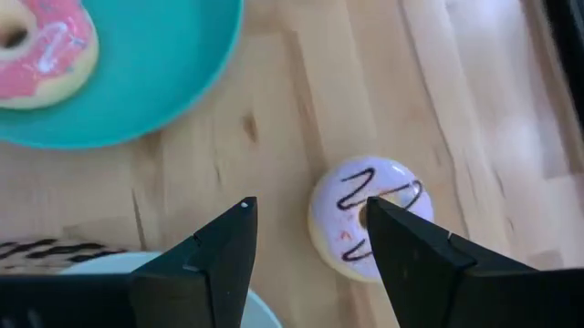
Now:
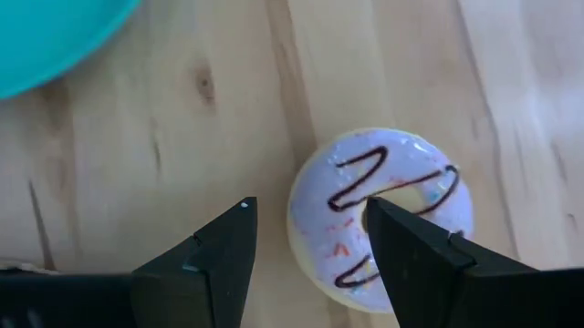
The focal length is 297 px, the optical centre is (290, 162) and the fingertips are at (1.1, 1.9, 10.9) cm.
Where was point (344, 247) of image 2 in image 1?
[348, 233]
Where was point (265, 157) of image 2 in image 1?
[291, 175]
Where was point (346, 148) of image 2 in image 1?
[347, 169]
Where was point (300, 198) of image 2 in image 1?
[317, 201]
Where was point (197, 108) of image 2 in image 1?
[247, 144]
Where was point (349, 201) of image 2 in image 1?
[350, 203]
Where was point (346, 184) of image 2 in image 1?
[348, 192]
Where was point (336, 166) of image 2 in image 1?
[341, 180]
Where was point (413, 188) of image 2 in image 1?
[393, 195]
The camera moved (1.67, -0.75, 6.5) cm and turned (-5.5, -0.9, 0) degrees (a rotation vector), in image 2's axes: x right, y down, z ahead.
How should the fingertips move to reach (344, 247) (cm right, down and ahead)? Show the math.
Match in image 1: (348, 233)
Lens distortion: small
With the camera's turn undone = (348, 233) rotated by (5.5, 0.9, 0) degrees = (352, 204)
Disparity in y = 204 - 247 = -43 px
Pixels from centre = 204 - 162 = 42 px
Depth = (focal length · move down - pixels from centre · move ahead) / disparity = (297 · (-0.75) - 42 · 6.5) / (-43) = (-222.75 - 273) / (-43) = -495.75 / (-43) = 11.5 cm
Right of the camera = (x - centre x) · depth / focal length = (344 - 290) · 11.5 / 297 = 2.1 cm
Down from the camera = (y - centre y) · depth / focal length = (247 - 162) · 11.5 / 297 = 3.3 cm
Offset = (right, down, depth) - fingertips = (2.1, 3.3, 11.5) - (1.1, 1.9, 10.9) = (1.0, 1.4, 0.6) cm
Would closing now pinch that exact spot? maybe
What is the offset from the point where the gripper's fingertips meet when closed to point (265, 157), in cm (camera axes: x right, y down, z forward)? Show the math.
Match in image 1: (291, 175)
Lens distortion: small
With the camera's turn undone = (291, 175) rotated by (5.5, 0.9, 0) degrees = (296, 146)
Disparity in x = 296 - 265 = 31 px
Pixels from centre = 296 - 290 = 6 px
Depth = (focal length · move right - pixels from centre · move ahead) / disparity = (297 · 1.67 - 6 · 6.5) / 31 = (495.99 - 39) / 31 = 456.99 / 31 = 14.7 cm
Right of the camera = (x - centre x) · depth / focal length = (265 - 290) · 14.7 / 297 = -1.2 cm
Down from the camera = (y - centre y) · depth / focal length = (157 - 162) · 14.7 / 297 = -0.2 cm
Offset = (right, down, depth) - fingertips = (-1.2, -0.2, 14.7) - (1.1, 1.9, 10.9) = (-2.3, -2.1, 3.8) cm
Would closing now pinch that exact spot? no
